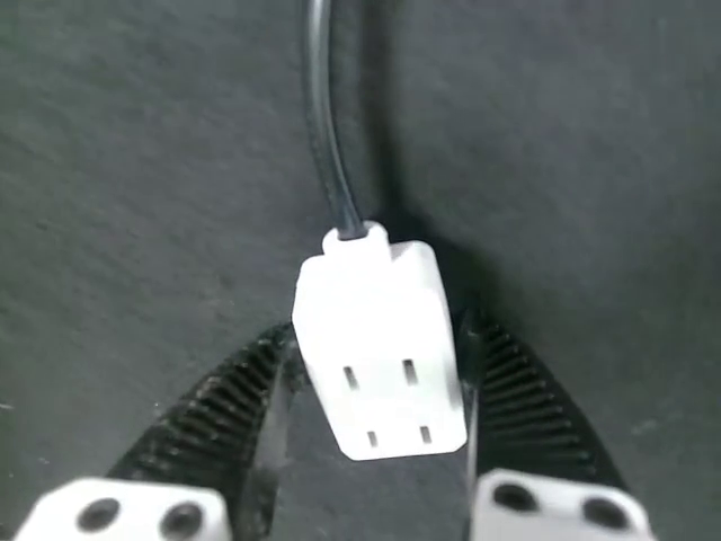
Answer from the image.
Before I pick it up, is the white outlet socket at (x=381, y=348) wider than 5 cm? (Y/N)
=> N
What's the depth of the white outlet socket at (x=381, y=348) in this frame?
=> Estimated at 10.9 cm.
